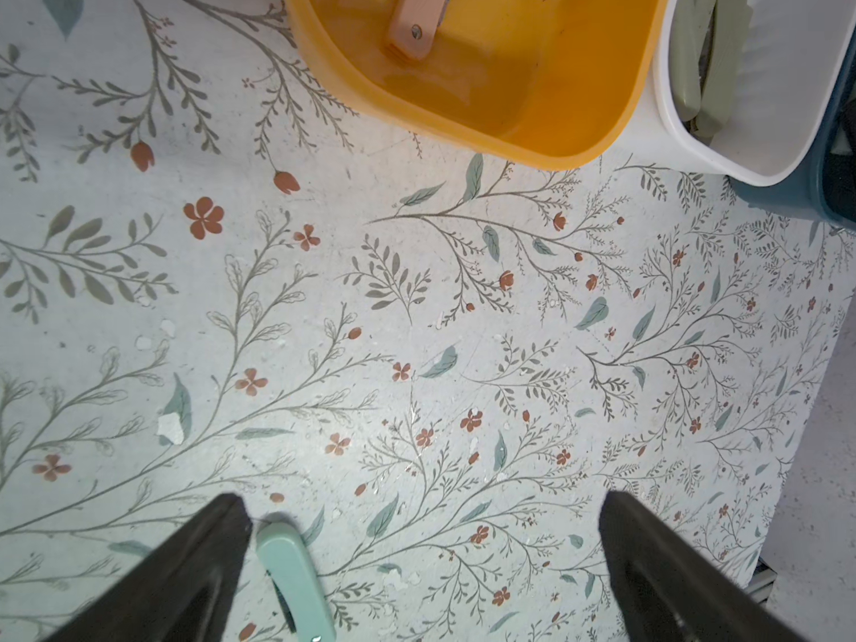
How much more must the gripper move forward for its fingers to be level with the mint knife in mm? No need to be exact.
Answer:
72
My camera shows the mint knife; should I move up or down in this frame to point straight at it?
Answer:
down
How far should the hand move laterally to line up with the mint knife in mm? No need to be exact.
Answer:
85 left
